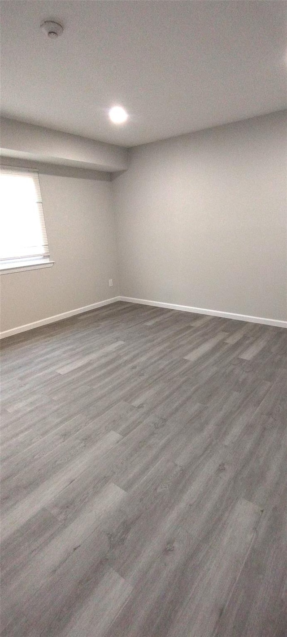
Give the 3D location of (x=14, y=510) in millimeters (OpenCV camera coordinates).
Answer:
(-643, 953, 1518)

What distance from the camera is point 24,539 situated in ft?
4.50

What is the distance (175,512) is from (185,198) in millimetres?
3826

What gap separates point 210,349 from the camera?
3.19 m

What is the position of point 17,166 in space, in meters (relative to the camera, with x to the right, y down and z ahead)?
(-1.56, -1.88, 3.77)

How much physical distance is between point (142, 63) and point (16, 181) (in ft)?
7.53

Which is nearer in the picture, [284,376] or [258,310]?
[284,376]

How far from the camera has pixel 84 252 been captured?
4.83 meters

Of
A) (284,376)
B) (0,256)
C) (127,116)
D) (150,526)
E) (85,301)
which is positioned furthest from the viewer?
(85,301)

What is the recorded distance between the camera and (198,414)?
2166 mm

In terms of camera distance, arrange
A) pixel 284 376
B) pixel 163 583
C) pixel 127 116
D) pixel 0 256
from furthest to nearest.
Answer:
1. pixel 0 256
2. pixel 127 116
3. pixel 284 376
4. pixel 163 583

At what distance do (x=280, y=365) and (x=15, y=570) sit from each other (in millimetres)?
2377

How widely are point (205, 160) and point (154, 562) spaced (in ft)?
13.5

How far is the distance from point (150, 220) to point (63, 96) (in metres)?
2.28

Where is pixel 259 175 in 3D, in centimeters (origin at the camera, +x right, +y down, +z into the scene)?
(134, -166, 353)

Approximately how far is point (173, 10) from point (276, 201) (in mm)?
2293

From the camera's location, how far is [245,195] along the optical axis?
368 cm

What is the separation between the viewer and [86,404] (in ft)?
7.78

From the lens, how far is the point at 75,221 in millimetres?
4625

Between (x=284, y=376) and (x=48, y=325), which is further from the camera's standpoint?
(x=48, y=325)

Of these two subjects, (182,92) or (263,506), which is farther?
(182,92)

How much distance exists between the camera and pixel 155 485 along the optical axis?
1.61 metres

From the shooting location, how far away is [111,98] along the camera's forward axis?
272cm
